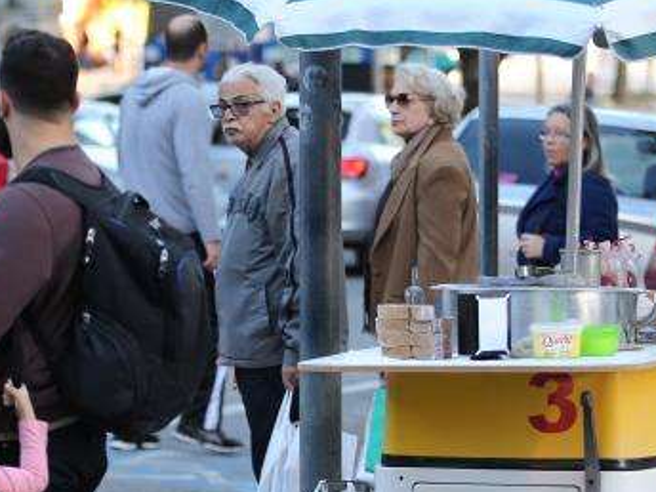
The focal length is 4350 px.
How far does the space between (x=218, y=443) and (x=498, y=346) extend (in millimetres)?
11019

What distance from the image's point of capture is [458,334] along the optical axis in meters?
12.1

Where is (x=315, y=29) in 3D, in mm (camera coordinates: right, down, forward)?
(-33, -570, 11454)

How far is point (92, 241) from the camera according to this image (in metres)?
10.1

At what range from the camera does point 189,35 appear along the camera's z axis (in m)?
20.1

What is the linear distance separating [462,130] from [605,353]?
13.9 metres

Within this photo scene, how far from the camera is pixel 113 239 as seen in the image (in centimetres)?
1006

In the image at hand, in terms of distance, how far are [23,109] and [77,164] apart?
211 mm

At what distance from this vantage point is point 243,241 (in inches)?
613

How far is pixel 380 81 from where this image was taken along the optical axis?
73530mm

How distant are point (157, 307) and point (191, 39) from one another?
1005 cm

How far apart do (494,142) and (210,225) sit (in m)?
5.33

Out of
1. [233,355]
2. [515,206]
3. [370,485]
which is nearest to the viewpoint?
[370,485]

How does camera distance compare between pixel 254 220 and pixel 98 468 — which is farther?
pixel 254 220

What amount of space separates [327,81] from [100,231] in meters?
3.98

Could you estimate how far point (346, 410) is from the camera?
1026 inches

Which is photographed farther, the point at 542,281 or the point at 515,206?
the point at 515,206

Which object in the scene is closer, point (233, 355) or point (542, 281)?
point (542, 281)

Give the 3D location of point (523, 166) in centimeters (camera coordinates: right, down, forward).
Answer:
(113, -46, 2522)

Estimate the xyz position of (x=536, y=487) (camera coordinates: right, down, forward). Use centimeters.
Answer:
(58, 67, 1203)

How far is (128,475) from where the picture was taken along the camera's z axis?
21382 mm

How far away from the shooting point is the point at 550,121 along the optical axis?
779 inches

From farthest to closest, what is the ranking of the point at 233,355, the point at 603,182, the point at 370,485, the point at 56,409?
the point at 603,182 → the point at 233,355 → the point at 370,485 → the point at 56,409
